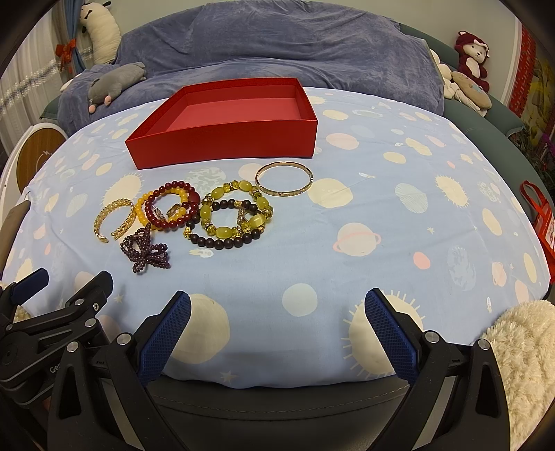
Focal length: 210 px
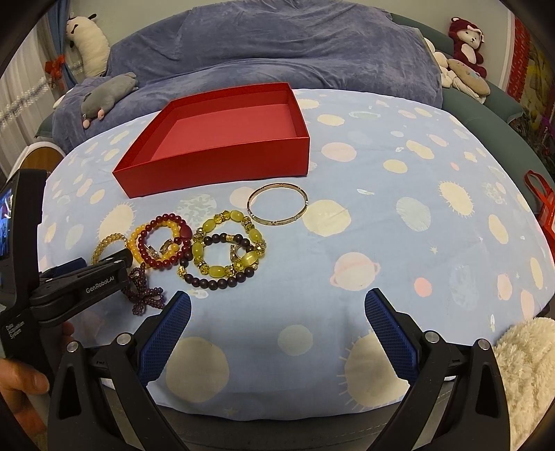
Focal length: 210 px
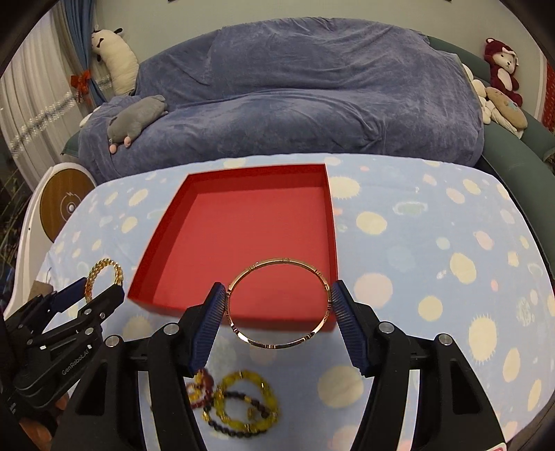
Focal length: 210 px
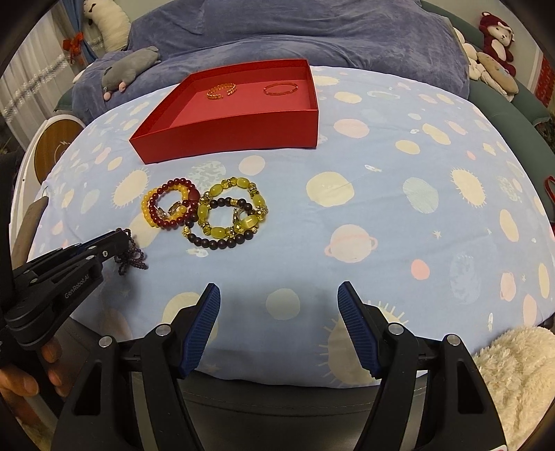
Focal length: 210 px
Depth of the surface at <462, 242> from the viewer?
approx. 15.7 cm
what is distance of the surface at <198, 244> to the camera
approx. 18.2 cm
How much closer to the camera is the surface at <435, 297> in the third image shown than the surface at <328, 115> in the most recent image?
6.5 cm
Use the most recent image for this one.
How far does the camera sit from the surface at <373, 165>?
approx. 21.3 cm
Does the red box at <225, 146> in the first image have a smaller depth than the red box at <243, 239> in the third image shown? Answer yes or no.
yes
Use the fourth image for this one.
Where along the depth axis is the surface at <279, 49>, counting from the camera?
approx. 66.8 cm
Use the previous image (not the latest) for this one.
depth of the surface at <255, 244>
approx. 29.6 cm
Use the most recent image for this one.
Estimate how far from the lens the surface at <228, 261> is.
approx. 17.3 cm
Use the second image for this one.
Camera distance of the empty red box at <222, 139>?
approx. 30.3 cm
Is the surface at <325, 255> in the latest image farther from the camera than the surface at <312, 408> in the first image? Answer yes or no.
yes
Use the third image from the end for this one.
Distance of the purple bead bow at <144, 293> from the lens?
approx. 14.8 cm
